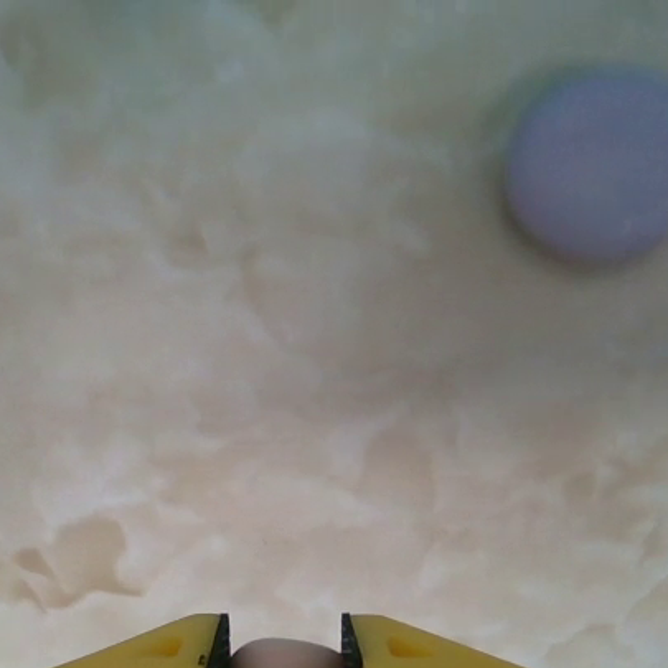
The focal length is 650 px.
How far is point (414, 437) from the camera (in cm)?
18.7
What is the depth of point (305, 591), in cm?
19.0
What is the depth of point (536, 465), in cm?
17.9
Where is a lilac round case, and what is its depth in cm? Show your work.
Pixel: (611, 152)
Endpoints: (607, 70), (607, 261)
Apparent span = 261 - 70 = 191 px
True span ≈ 4.9 cm
Depth = focal length × true span / apparent span = 650 × 4.9 / 191 = 16.7 cm
